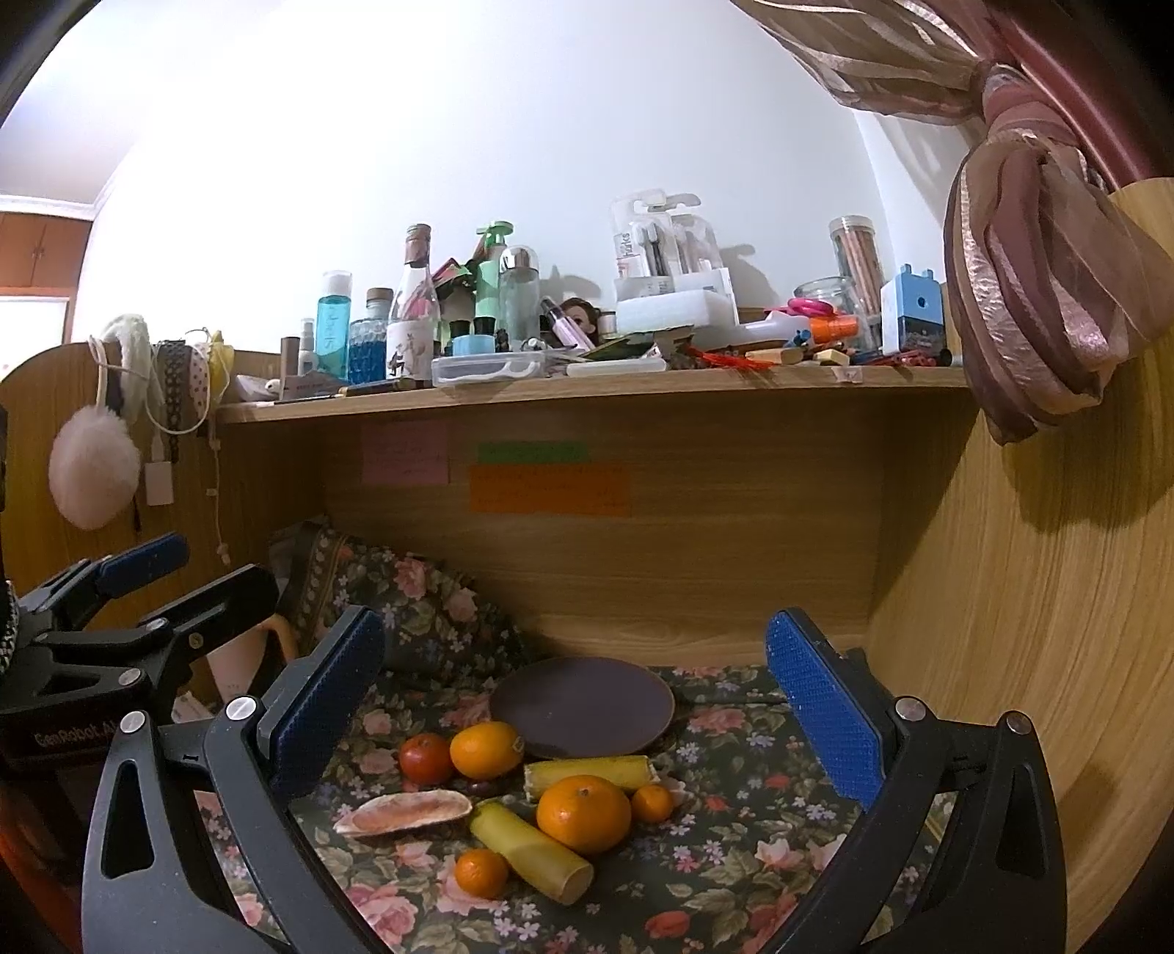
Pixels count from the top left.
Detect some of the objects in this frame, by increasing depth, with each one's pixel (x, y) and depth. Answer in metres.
1. orange fruit: [588, 814], 0.249 m
2. pink oblong slice: [388, 814], 0.255 m
3. orange fruit: [652, 803], 0.281 m
4. blue plastic box: [913, 318], 0.286 m
5. orange fruit: [488, 751], 0.317 m
6. orange fruit: [424, 758], 0.320 m
7. glass bottle: [414, 320], 0.369 m
8. glass bottle: [367, 333], 0.393 m
9. dark round plate: [569, 707], 0.452 m
10. glass bottle: [332, 329], 0.469 m
11. floral pillow: [436, 626], 0.489 m

